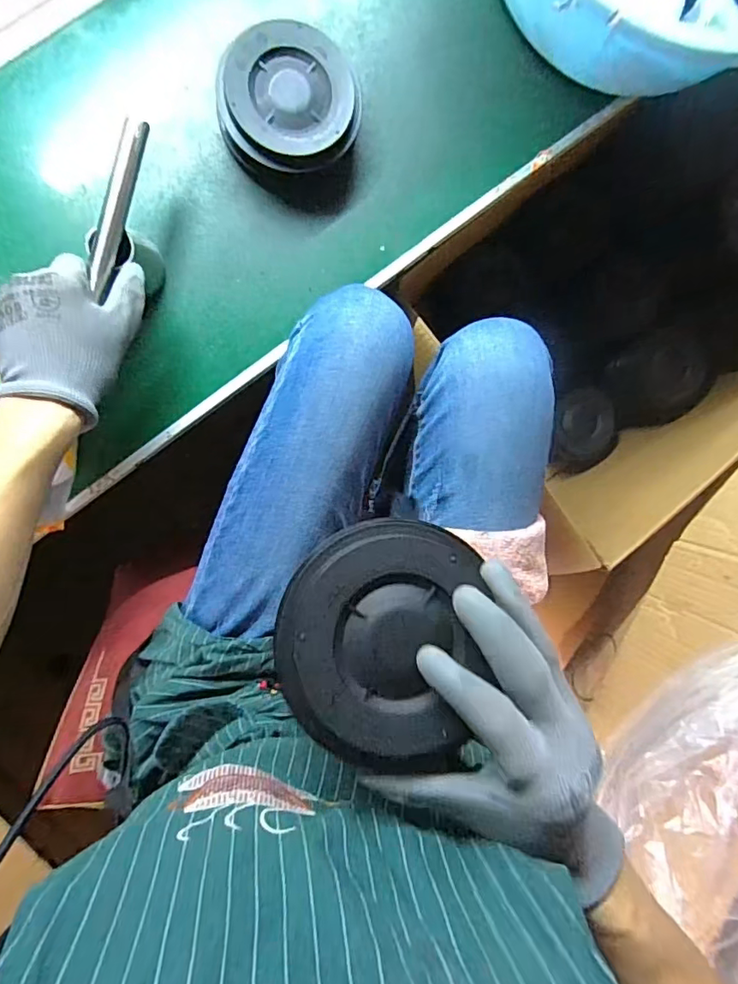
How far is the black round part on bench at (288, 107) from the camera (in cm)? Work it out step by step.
Endpoints: (289, 20), (289, 176)
Actual size ≈ 14.1 cm
Size in pixels = 176 - 20 = 156 px
Focal length ≈ 530 px
Depth = focal length · actual size / size in pixels = 530 · 14.1 / 156 = 47.9 cm
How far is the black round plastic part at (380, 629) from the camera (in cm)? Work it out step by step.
Endpoints: (385, 517), (385, 774)
Actual size ≈ 13.8 cm
Size in pixels = 774 - 517 = 257 px
Depth = focal length · actual size / size in pixels = 530 · 13.8 / 257 = 28.5 cm
